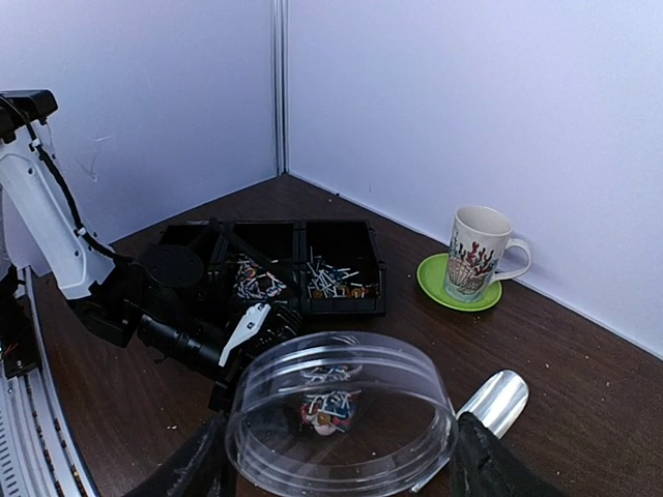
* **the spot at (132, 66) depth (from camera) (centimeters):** 57.6
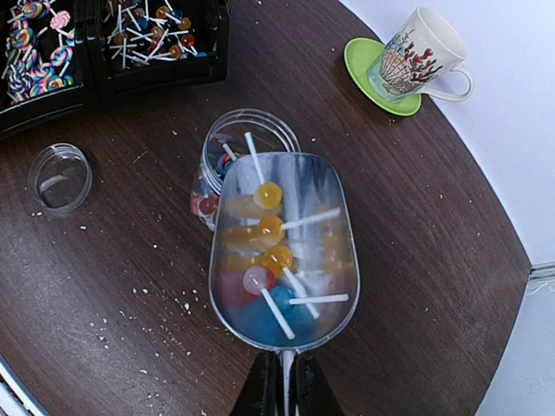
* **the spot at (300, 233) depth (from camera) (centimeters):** 13.7
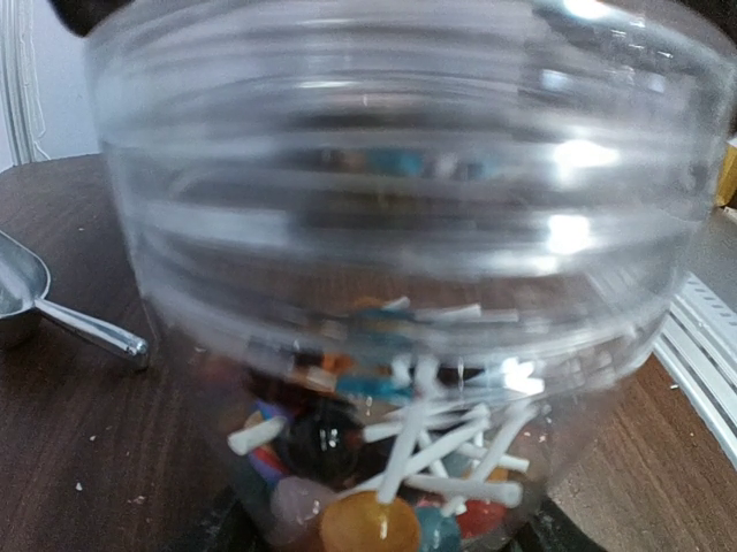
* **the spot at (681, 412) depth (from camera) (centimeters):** 14.8
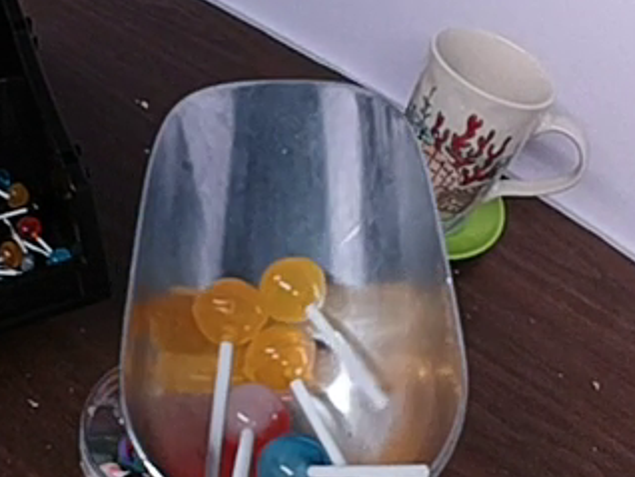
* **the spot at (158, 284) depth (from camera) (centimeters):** 12.7
